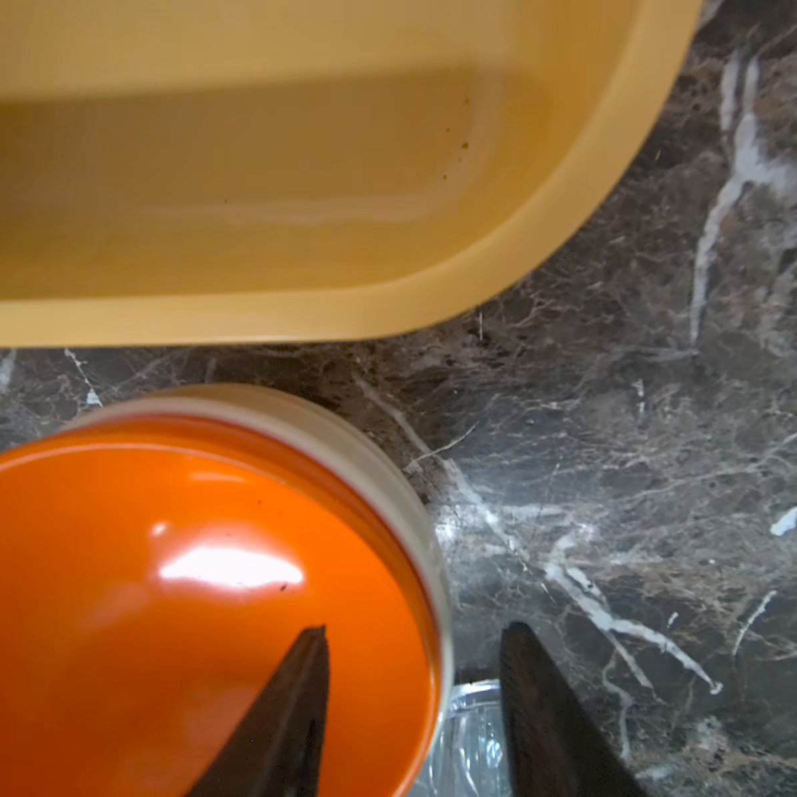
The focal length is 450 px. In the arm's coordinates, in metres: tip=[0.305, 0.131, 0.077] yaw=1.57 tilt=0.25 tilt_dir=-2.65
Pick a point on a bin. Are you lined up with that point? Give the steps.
Bin: at (191, 323)
Where the gripper would land: (411, 647)
Gap right in the picture ≈ -0.036 m
Gap up in the picture ≈ 0.065 m
Picture right, in the arm's axes = (cos(yaw), sin(yaw)) = (cos(1.57), sin(1.57)) = (0.001, 1.000)
Picture up, in the arm's axes = (-sin(yaw), cos(yaw)) = (-1.000, 0.001)
Move = gap right · picture right + gap up · picture up = -0.036 · (0.001, 1.000) + 0.065 · (-1.000, 0.001) = (-0.065, -0.036) m
Goal = tip + move = (0.305, 0.131) + (-0.065, -0.036) = (0.240, 0.095) m
Length of the move = √((-0.065)² + (-0.036)²) = 0.074 m
Lined up (within 0.02 m)? 0.074 ≥ 0.02, so no
